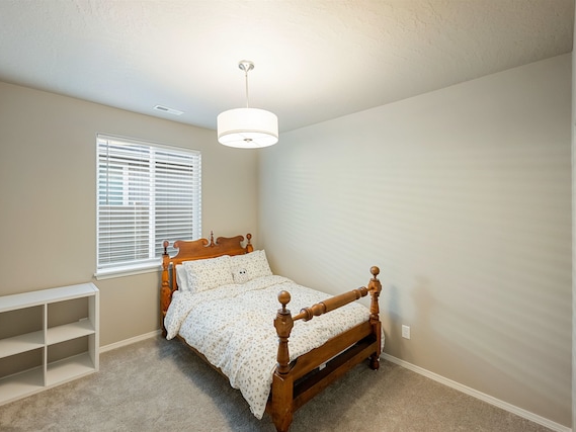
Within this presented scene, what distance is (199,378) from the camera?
95.9 inches

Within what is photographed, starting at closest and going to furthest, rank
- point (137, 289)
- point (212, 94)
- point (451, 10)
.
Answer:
point (451, 10) → point (212, 94) → point (137, 289)

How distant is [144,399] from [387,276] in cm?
236

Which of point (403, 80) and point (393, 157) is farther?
point (393, 157)

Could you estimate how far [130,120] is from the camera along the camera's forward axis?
3.01 m

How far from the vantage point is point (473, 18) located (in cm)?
160

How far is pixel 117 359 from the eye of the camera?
2692mm

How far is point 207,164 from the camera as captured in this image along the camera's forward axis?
3.67 meters

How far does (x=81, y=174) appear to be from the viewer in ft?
8.86

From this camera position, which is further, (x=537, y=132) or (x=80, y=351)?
(x=80, y=351)

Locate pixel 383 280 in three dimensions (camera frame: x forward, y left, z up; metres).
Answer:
(2.85, -0.95, -0.65)

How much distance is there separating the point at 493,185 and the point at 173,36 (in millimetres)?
2500

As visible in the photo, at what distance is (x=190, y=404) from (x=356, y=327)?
4.79 feet

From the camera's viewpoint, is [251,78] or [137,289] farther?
[137,289]

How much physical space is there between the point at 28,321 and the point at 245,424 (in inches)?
82.7

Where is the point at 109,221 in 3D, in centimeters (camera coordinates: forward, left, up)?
(294, 190, -5)

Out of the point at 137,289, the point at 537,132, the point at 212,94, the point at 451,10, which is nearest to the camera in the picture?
the point at 451,10

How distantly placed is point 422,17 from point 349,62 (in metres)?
0.55

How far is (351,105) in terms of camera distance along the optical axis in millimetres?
2877

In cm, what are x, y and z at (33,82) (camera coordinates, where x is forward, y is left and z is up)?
(230, 214, 112)

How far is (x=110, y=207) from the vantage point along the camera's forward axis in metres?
2.95

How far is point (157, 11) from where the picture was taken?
58.4 inches

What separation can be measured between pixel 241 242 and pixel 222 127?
240 cm
